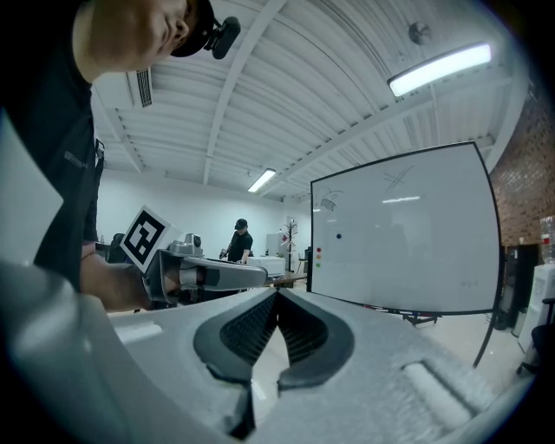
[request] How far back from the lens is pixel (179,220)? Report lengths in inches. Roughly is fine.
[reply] That's 114in.
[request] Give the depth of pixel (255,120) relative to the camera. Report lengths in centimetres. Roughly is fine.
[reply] It's about 164cm away.
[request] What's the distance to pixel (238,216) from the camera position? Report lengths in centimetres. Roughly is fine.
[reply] Roughly 373cm from the viewpoint.
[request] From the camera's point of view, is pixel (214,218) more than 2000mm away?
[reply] Yes.
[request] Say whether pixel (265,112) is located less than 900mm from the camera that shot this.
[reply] No.
